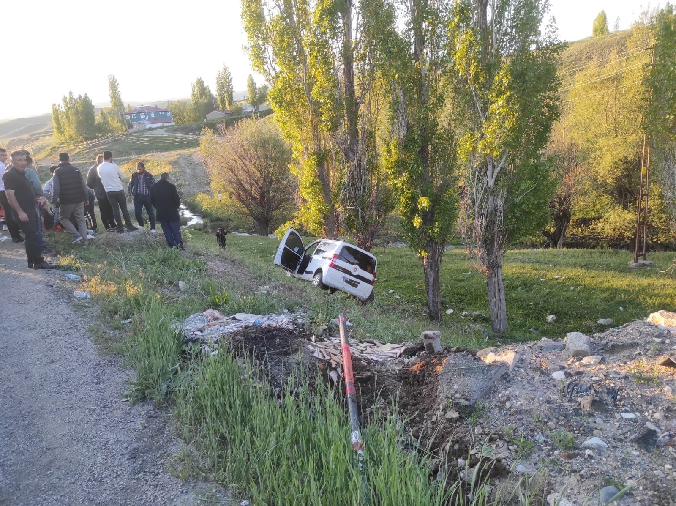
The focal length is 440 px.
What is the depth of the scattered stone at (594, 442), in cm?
367.0
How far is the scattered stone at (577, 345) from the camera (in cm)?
535.9
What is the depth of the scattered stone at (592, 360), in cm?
498.8
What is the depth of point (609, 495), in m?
3.123
